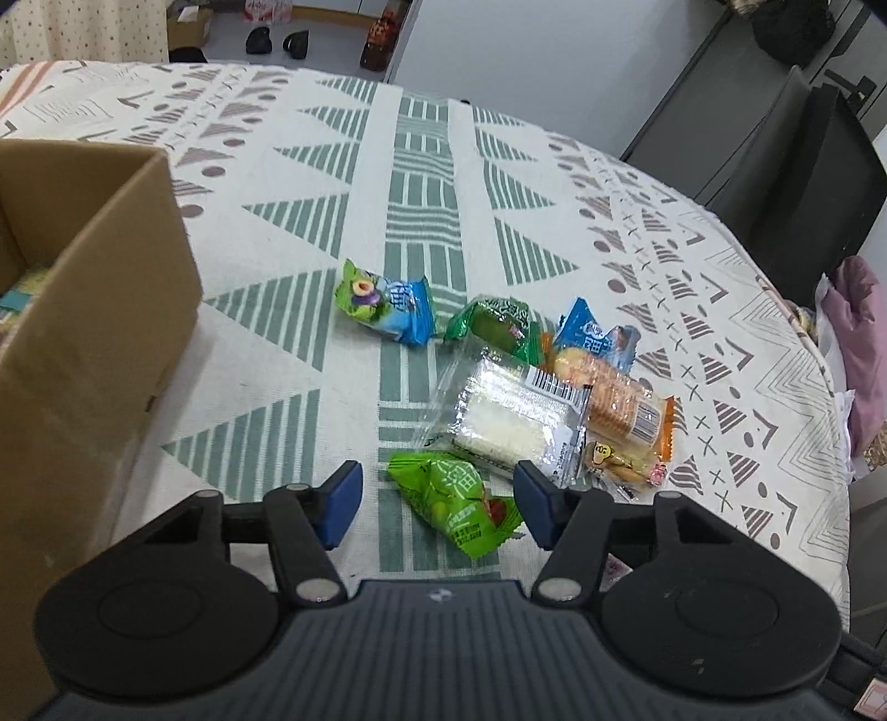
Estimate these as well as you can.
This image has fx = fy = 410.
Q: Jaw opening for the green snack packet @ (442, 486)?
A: It measures about 2.7 centimeters.
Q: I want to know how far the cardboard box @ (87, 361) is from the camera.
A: About 8.7 centimeters.
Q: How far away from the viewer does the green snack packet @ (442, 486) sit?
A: 15.0 centimeters, roughly.
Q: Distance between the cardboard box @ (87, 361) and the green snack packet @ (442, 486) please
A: ~12.9 centimeters
